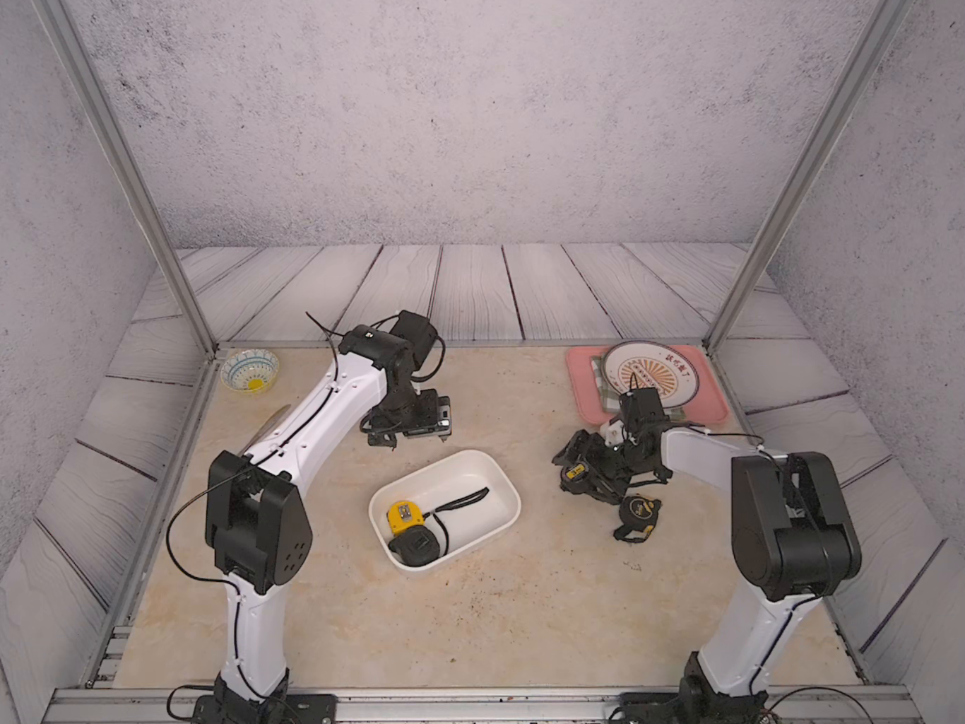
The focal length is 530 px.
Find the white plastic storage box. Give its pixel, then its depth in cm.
(468, 496), 97.8 cm
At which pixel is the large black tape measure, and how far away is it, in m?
(419, 546), 0.877 m
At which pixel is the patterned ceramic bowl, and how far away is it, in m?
(244, 370), 1.163 m
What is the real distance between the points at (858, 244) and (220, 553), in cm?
102.6
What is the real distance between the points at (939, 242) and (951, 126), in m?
0.146
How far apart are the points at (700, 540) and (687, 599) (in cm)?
11.6
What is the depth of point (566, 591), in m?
0.873
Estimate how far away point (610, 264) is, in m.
1.122
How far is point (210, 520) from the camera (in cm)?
53.5
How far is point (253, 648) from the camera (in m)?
0.592
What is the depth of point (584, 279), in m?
1.157
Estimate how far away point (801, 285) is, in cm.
98.7
